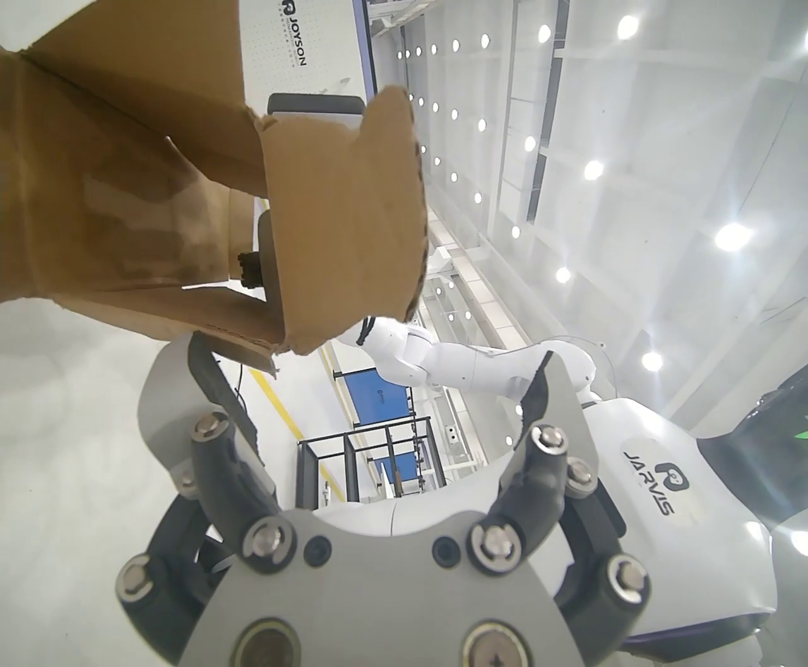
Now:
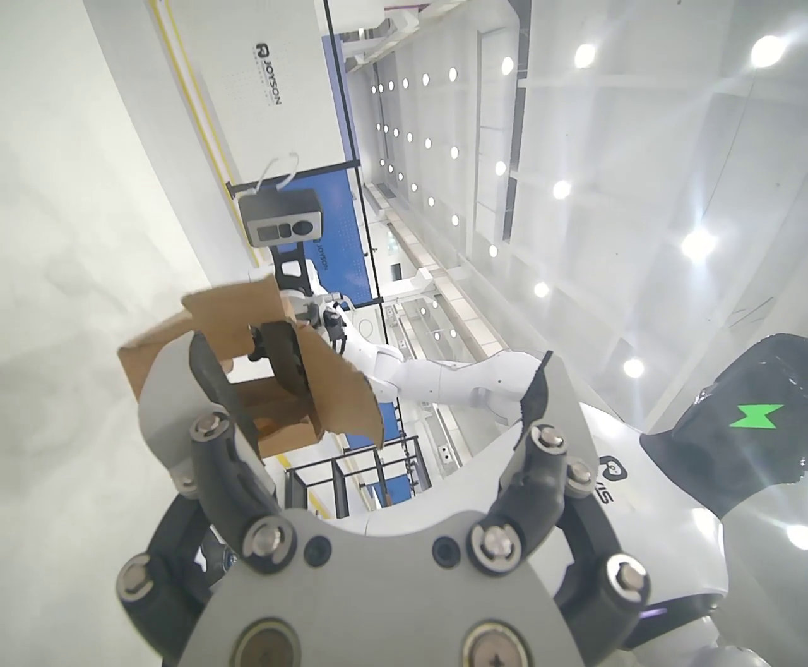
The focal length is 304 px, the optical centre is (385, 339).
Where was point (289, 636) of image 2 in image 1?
on the gripper
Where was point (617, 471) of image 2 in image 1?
[679, 480]
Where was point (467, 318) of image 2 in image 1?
[483, 301]
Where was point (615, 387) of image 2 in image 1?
[631, 380]
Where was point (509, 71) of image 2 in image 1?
[546, 40]
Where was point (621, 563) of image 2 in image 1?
on the gripper
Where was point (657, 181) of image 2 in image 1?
[696, 167]
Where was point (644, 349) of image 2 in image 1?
[666, 342]
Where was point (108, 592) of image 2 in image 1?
hidden
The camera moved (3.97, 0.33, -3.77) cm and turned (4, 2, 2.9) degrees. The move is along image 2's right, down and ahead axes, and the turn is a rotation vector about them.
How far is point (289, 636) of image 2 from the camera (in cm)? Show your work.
Match in image 1: it moves with the camera, so can't triangulate
Depth by eye ≈ 4.6 cm
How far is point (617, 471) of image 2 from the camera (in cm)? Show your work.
Match in image 1: (679, 480)
Lens distortion: too large to triangulate
Depth by eye ≈ 33.7 cm
